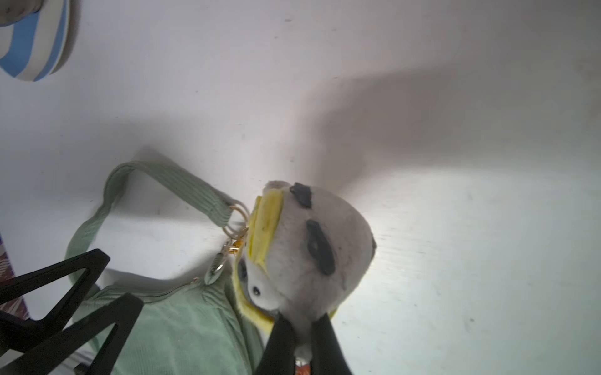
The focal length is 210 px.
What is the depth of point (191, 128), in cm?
18.6
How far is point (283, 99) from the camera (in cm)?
15.3
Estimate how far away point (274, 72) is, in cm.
15.1
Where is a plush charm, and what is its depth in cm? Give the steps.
Location: (293, 285)
Opposite edges: (247, 231), (348, 295)
Apparent size = sqrt((348 - 247)^2 + (295 - 231)^2) = 120 px
Actual size: about 4.4 cm
Depth = focal length * actual size / apparent size = 210 * 4.4 / 120 = 7.7 cm
